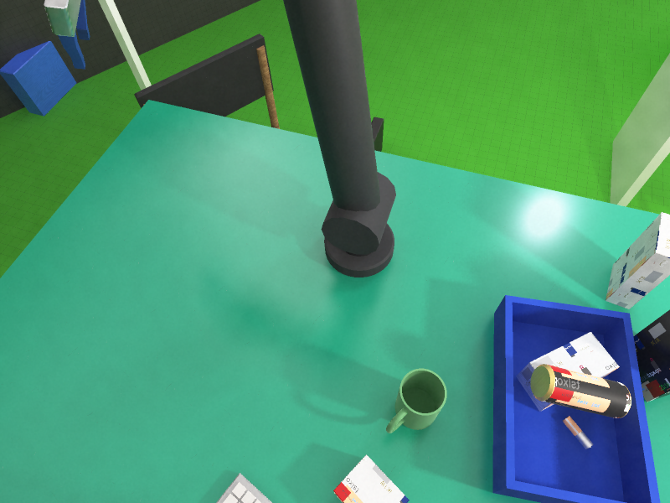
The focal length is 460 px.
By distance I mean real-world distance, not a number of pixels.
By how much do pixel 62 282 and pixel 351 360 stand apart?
1.970 ft

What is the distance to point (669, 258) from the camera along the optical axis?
0.706 metres

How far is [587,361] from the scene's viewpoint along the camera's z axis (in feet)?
2.350

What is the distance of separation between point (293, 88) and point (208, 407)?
2.126 metres

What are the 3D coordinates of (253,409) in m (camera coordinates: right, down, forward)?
(-0.138, 0.266, 0.772)

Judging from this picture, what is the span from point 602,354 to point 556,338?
0.318ft

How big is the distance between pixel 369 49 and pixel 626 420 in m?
2.492

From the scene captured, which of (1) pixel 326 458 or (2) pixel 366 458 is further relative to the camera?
(1) pixel 326 458

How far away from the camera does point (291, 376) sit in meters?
0.799

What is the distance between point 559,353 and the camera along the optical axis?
0.725 m

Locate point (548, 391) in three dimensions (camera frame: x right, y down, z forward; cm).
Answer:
(30.1, 19.8, 64.6)

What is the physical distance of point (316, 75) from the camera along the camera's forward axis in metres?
0.558

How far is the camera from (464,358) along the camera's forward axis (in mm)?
804

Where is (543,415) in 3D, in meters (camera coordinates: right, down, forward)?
(0.339, 0.267, 0.746)

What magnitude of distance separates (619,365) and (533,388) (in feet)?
0.599

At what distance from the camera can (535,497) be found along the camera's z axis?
65.0 centimetres

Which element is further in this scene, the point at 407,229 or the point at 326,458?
the point at 407,229

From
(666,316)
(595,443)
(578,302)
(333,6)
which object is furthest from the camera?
(578,302)

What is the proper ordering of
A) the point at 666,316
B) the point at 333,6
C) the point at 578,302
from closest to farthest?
the point at 333,6 → the point at 666,316 → the point at 578,302

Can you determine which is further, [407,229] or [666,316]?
[407,229]

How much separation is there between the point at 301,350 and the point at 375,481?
25.2 centimetres

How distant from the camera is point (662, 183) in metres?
2.095

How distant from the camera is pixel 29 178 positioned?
2.262 metres
